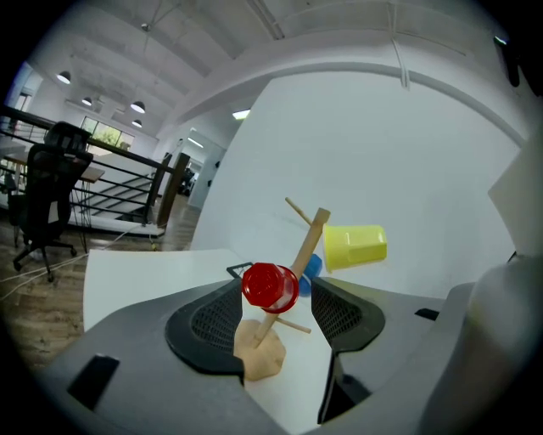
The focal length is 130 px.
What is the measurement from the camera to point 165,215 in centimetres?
159.4

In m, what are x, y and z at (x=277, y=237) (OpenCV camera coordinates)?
(0.018, 0.093, 0.570)

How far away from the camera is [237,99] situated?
1.29 metres

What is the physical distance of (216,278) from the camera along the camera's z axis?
0.41 meters

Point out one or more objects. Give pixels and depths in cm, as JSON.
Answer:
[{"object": "tree", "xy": [310, 247], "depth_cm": 19.5}, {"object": "red cup", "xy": [270, 287], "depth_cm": 12.7}, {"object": "yellow cup", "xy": [355, 245], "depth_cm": 13.9}]

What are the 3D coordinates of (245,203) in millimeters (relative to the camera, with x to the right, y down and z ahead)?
(-155, -73, 692)

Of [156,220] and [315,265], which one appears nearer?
[315,265]

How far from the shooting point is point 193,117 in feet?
6.67

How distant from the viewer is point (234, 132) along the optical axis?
3.73 m

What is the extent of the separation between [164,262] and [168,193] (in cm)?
168.5

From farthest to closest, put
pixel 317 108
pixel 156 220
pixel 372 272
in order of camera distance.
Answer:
pixel 156 220
pixel 317 108
pixel 372 272

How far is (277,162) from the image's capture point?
2.075ft

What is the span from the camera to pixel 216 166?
4.07m

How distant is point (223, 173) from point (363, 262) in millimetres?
914

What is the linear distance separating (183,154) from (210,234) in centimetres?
146.4

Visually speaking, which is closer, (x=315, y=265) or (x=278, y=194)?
(x=315, y=265)

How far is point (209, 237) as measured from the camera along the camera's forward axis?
31.55 inches

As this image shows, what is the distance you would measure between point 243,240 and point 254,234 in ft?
0.24
